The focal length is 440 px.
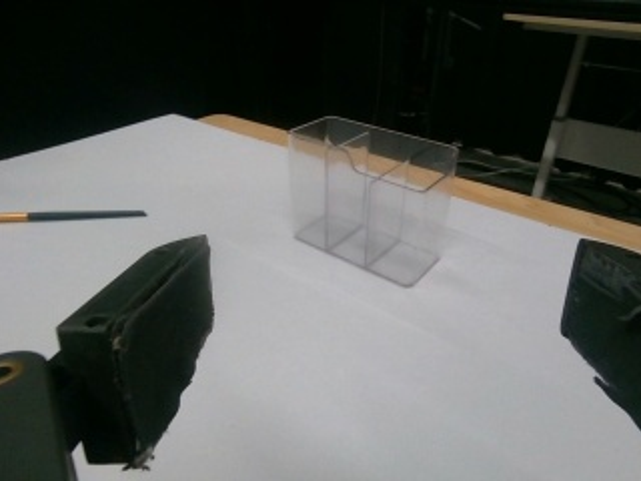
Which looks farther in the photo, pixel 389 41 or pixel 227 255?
pixel 389 41

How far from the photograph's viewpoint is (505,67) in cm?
194.9

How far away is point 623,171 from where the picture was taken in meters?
1.479

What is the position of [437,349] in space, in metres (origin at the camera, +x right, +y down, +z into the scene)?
(0.079, 0.074, 0.289)

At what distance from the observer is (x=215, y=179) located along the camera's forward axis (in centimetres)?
51.6

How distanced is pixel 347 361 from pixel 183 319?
217mm

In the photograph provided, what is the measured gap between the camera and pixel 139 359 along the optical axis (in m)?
0.068

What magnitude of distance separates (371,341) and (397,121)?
1610mm

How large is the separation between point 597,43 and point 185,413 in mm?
1862

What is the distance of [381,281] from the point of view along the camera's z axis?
35.3cm

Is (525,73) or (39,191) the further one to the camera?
(525,73)

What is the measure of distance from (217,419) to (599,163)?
170.8 cm

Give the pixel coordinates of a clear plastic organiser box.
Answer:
[373,199]

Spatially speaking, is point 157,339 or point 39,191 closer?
point 157,339

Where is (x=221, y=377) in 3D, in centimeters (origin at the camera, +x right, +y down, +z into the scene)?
(-6.1, 8.5, 27.4)

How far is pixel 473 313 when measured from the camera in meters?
0.319

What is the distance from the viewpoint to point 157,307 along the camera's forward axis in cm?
7.2

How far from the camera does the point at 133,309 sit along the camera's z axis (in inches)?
2.66
